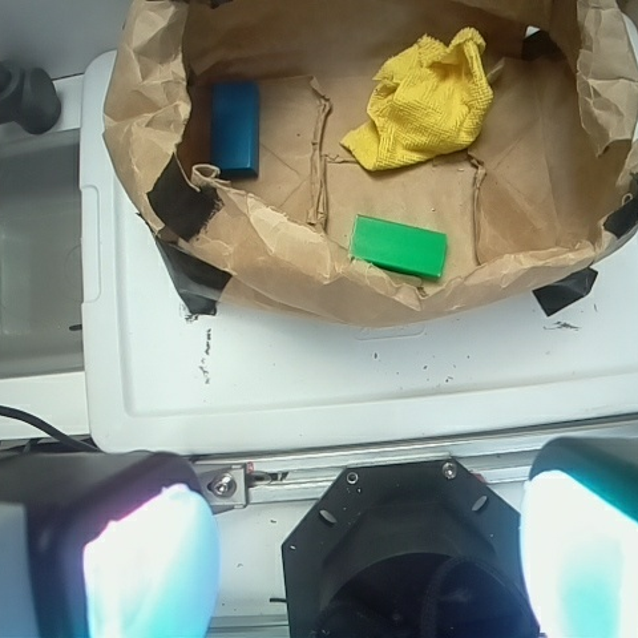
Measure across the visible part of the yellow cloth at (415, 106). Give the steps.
Actual size ~ 6.9 cm
Opposite edges: (406, 50), (424, 161)
Apparent size = sqrt((424 - 406)**2 + (161 - 50)**2) = 112 px
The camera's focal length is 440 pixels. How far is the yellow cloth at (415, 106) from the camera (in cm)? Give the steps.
Depth = focal length * actual size / apparent size = 440 * 6.9 / 112 = 27.1 cm
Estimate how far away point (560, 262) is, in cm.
16.4
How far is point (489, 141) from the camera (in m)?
0.29
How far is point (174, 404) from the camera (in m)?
0.28
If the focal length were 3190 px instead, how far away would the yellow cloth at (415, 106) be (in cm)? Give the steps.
Depth = focal length * actual size / apparent size = 3190 * 6.9 / 112 = 196.5 cm
